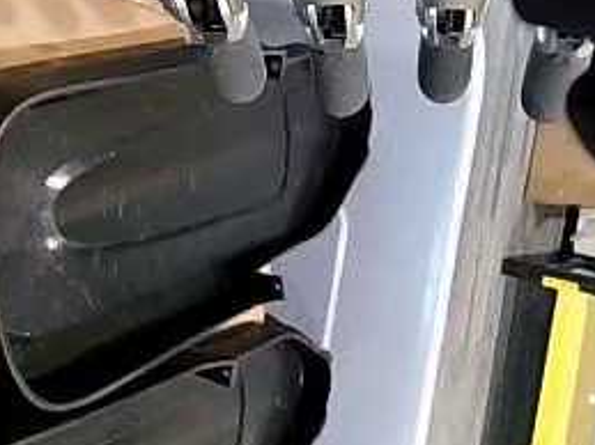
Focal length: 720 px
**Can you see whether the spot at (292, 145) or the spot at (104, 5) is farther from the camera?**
the spot at (292, 145)

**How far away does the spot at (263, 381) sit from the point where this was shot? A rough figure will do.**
The spot at (263, 381) sits about 37 cm away.

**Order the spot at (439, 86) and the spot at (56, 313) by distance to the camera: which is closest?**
The spot at (439, 86) is closer.

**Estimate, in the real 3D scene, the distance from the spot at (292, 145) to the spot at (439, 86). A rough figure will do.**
About 20 cm, straight-line.

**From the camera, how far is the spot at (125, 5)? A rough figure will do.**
Approximately 31 cm.

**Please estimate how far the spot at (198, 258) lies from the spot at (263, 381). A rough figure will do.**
roughly 8 cm

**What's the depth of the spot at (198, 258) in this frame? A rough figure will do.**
Somewhere near 34 cm.

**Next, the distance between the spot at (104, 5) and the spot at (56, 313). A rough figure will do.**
They're about 12 cm apart.

